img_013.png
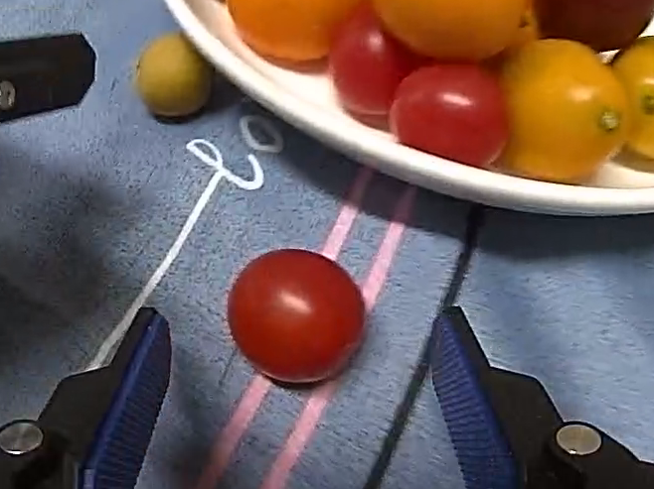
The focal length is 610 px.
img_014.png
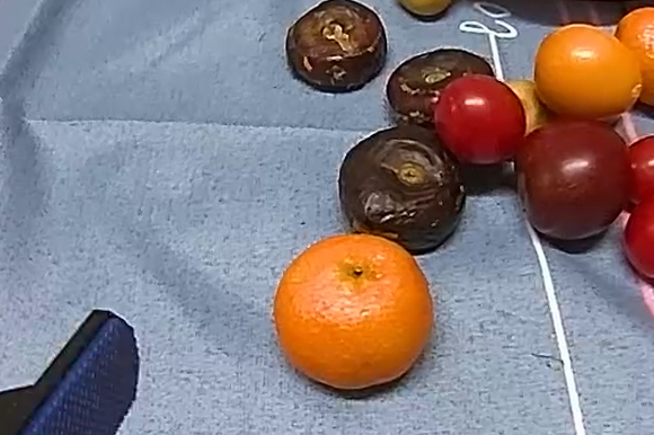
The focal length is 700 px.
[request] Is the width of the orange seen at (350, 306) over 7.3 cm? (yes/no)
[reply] No.
